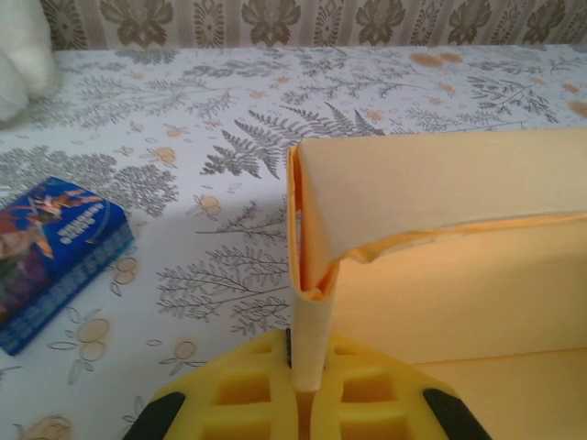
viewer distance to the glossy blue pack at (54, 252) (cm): 15
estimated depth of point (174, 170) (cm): 24
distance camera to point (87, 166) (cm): 23
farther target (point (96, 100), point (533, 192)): point (96, 100)
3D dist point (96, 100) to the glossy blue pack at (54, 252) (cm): 18
